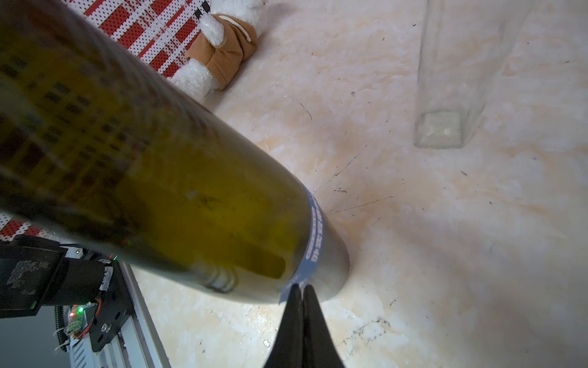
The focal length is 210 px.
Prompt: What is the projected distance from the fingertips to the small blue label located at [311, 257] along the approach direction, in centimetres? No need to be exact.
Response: 2

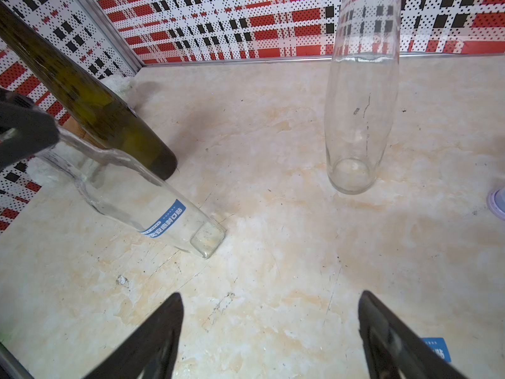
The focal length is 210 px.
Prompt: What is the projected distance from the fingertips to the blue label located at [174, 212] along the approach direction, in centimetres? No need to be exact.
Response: 15

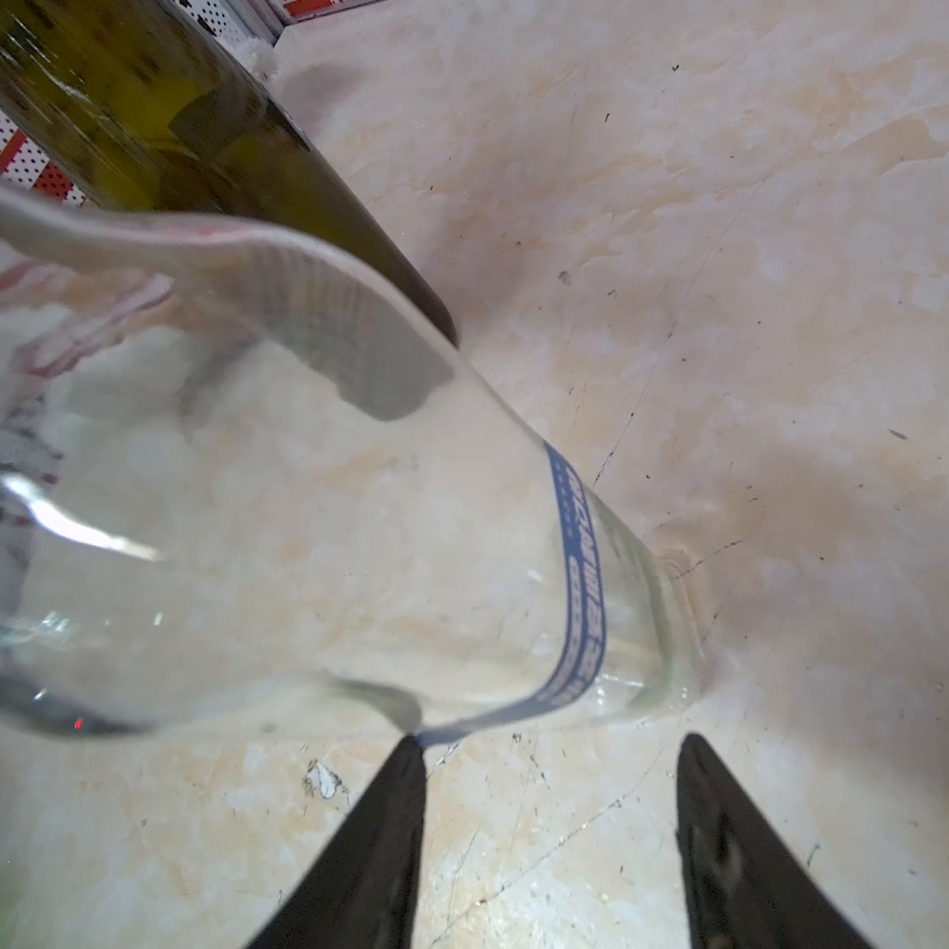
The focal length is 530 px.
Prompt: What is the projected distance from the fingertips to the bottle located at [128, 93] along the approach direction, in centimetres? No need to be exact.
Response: 13

